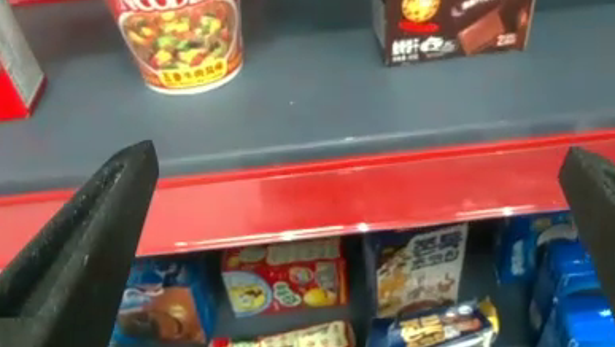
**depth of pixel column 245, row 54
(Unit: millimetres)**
356 millimetres.

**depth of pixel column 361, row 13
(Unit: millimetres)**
390 millimetres.

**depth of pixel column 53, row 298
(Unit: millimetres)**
81 millimetres.

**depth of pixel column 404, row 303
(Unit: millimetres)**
608 millimetres.

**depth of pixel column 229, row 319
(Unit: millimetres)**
659 millimetres.

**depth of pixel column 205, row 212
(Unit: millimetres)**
274 millimetres.

